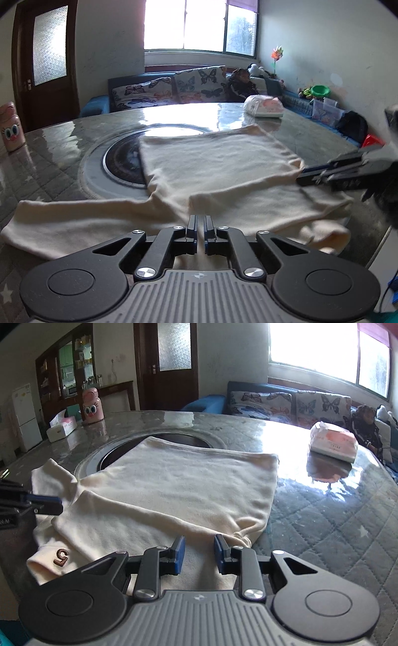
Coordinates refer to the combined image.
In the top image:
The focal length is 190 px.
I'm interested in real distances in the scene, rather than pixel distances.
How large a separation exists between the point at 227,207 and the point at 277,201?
71mm

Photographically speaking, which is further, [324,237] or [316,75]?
[316,75]

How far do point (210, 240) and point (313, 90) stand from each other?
2.481 m

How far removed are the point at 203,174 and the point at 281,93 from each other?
2682 mm

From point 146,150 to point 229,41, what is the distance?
3.199 m

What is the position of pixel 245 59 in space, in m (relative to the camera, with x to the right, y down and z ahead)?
(0.791, -2.008, 2.702)

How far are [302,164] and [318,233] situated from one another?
16.6 centimetres

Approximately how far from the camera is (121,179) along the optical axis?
27.1 cm

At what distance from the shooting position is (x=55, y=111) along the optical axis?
1.609 m

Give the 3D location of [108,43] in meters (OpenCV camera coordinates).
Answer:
(-0.973, -1.403, 1.401)

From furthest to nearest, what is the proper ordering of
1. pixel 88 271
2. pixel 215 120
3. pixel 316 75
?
pixel 316 75 → pixel 215 120 → pixel 88 271

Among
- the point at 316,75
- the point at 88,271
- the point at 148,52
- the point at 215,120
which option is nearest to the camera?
the point at 88,271

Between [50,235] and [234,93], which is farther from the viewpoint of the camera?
[234,93]

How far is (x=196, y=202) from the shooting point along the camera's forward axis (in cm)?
20.6

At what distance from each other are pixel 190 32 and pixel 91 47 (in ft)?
5.268

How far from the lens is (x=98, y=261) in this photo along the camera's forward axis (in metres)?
0.060

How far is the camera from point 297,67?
2108 millimetres

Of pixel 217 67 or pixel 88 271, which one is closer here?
pixel 88 271

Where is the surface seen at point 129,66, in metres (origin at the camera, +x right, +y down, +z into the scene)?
(-0.774, -1.184, 1.658)

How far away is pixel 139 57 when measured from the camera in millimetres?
1657

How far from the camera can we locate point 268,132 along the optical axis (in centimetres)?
46.0

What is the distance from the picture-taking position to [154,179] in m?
0.249

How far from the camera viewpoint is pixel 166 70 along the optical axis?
2116 mm
